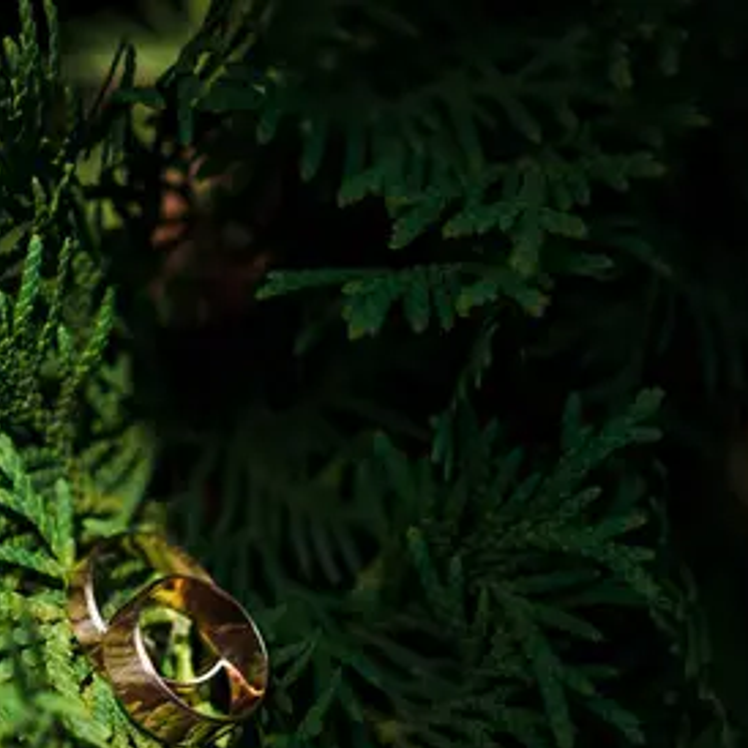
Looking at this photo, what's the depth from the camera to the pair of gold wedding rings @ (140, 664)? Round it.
22 centimetres
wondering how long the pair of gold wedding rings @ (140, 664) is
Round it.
3 centimetres
